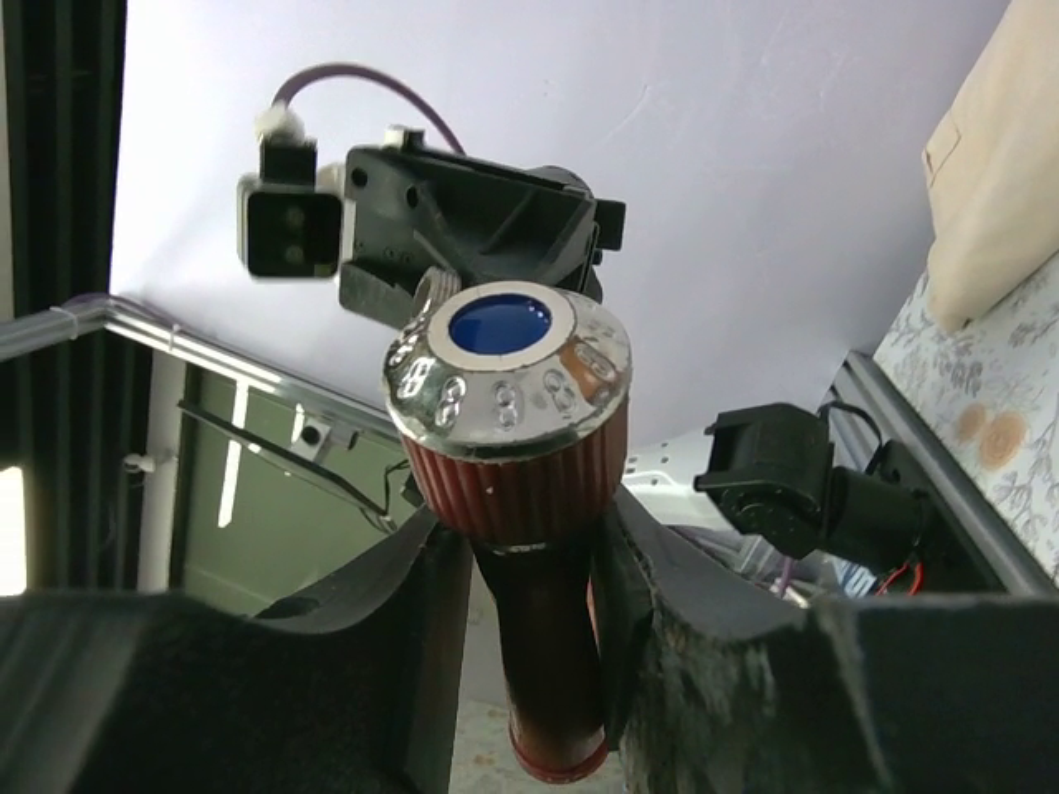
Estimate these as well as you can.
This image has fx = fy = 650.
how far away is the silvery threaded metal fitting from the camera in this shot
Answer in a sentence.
I'd estimate 9.2 centimetres.
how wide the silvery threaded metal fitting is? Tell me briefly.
About 3.5 centimetres.
